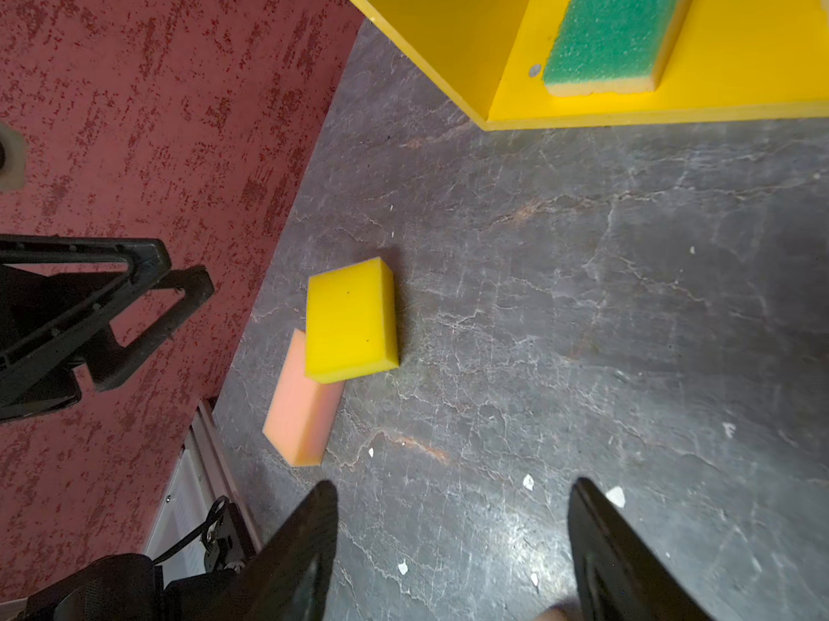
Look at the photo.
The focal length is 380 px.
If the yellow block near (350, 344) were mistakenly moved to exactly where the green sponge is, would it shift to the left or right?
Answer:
right
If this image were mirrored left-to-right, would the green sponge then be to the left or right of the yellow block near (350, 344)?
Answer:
left
